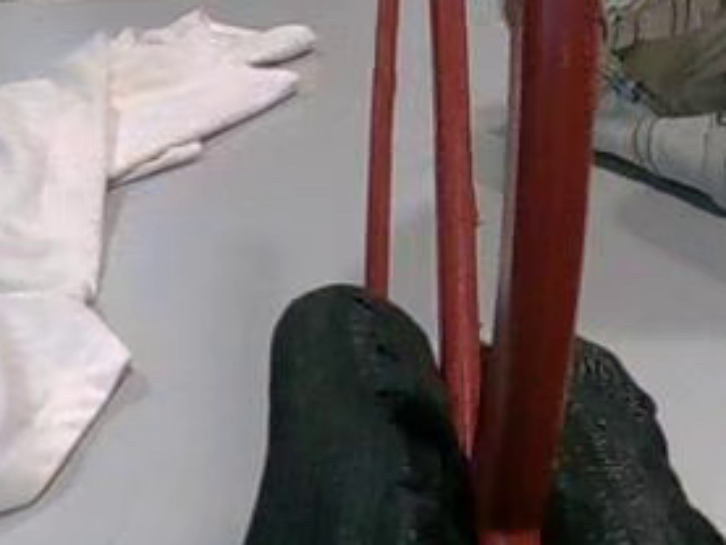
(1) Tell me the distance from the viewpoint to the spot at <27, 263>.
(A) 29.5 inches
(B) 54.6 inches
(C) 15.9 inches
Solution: (C) 15.9 inches
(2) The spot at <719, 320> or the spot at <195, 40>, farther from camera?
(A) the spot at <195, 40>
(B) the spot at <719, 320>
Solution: (A) the spot at <195, 40>
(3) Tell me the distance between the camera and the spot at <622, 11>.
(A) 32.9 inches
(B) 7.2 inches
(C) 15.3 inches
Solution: (C) 15.3 inches
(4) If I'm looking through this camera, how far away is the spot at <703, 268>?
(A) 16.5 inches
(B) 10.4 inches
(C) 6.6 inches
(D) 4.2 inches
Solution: (A) 16.5 inches
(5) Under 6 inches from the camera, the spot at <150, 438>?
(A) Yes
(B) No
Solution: (B) No
